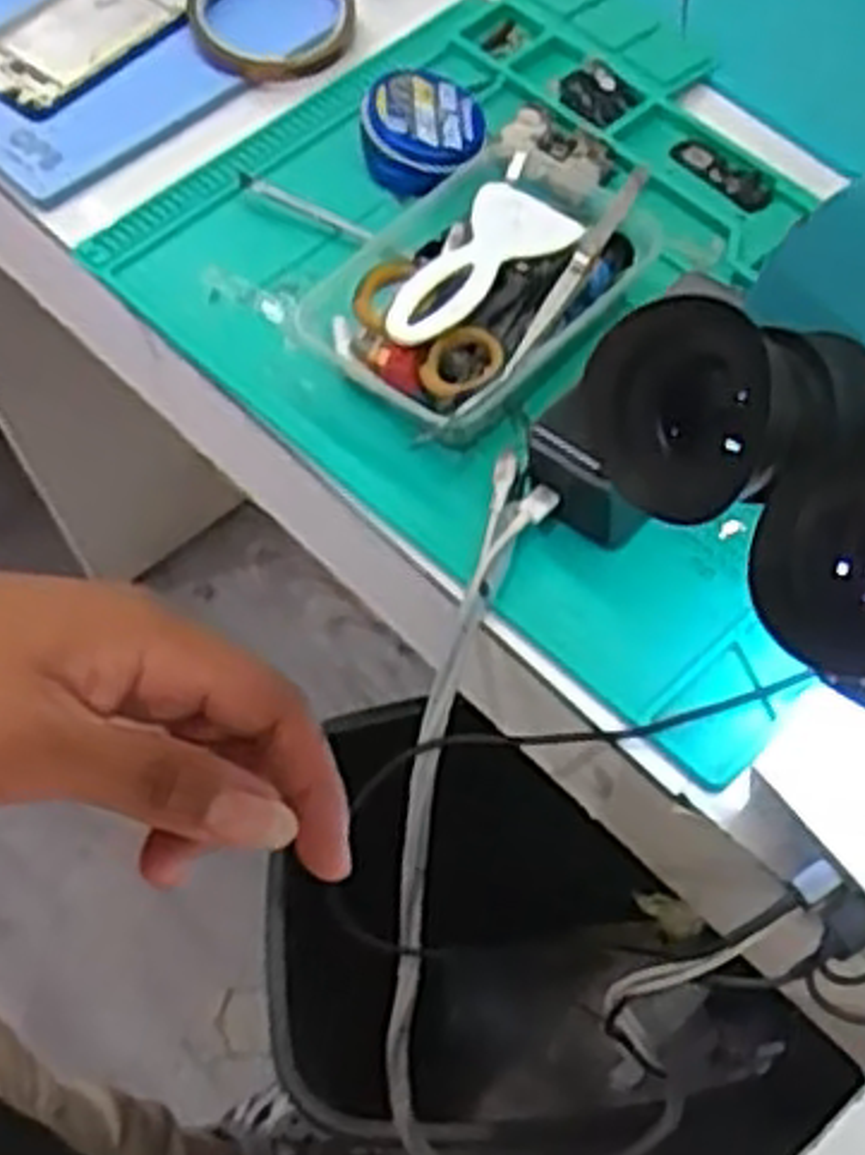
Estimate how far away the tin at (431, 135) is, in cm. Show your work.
Edges: (416, 70), (416, 199)
Real span ≈ 7.0 cm
Span in pixels = 199 - 70 = 129 px
Focal length ≈ 1370 px
Depth = focal length * real span / span in pixels = 1370 * 7.0 / 129 = 74.3 cm
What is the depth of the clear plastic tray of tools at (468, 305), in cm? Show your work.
Edges: (367, 396), (636, 170)
Real span ≈ 17.7 cm
Span in pixels = sqrt((636 - 367)^2 + (396 - 170)^2) = 351 px
Depth = focal length * real span / span in pixels = 1370 * 17.7 / 351 = 69.1 cm
